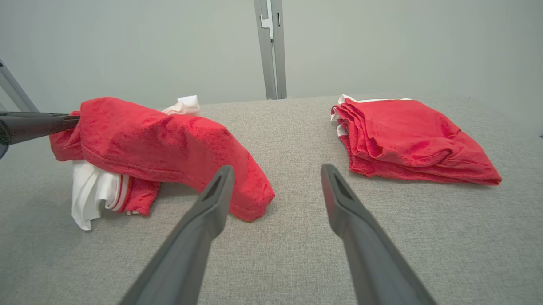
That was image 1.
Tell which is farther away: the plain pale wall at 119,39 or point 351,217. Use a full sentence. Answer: Given the plain pale wall at 119,39 and point 351,217, the farther one from the lens is the plain pale wall at 119,39.
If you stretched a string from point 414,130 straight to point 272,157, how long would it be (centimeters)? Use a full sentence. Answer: Taking depth into account, point 414,130 and point 272,157 are 19.6 cm apart.
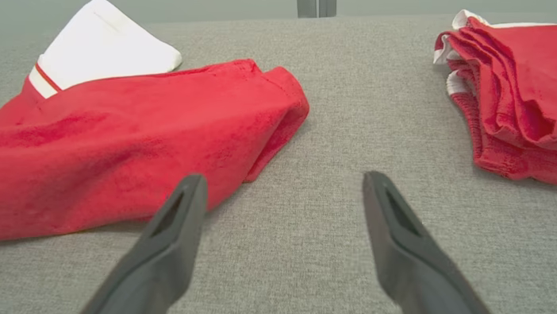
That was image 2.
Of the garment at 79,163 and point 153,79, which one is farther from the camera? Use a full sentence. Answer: Of point 153,79 and the garment at 79,163, the one farther from the camera is point 153,79.
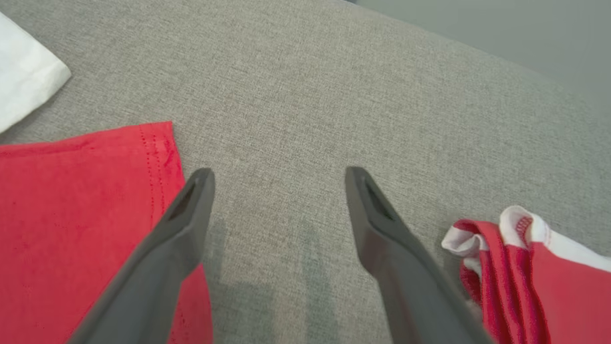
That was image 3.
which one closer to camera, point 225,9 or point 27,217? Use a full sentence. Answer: Out of point 225,9 and point 27,217, closest to the camera is point 27,217.
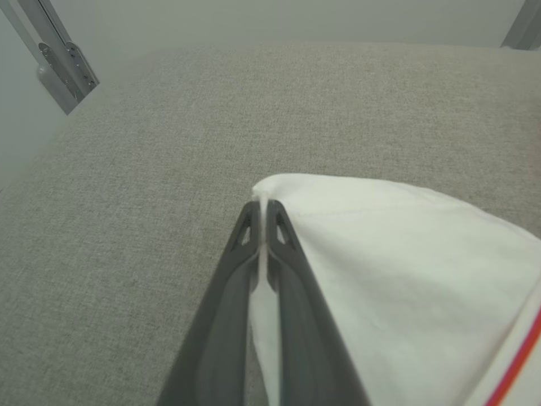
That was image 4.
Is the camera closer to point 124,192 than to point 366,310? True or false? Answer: False
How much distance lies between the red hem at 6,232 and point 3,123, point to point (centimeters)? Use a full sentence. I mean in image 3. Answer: Going straight from the red hem at 6,232 to point 3,123 covers 6.3 cm.
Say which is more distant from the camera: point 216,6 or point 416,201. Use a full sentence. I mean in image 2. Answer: Given point 216,6 and point 416,201, the farther one from the lens is point 216,6.
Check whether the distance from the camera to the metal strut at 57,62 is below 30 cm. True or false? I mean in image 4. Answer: False
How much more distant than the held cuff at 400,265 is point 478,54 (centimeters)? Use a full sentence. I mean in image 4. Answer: Compared with the held cuff at 400,265, point 478,54 is farther from the lens by 13.0 cm.
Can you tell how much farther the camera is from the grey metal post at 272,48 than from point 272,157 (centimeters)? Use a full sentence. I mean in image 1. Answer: The distance from the camera to the grey metal post at 272,48 exceeds that to point 272,157 by 39.5 cm.
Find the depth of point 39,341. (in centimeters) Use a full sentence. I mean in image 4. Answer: The distance between the lens and point 39,341 is 13.4 cm.
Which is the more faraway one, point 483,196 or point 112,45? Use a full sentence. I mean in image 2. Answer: Out of point 483,196 and point 112,45, the one further from the camera is point 112,45.
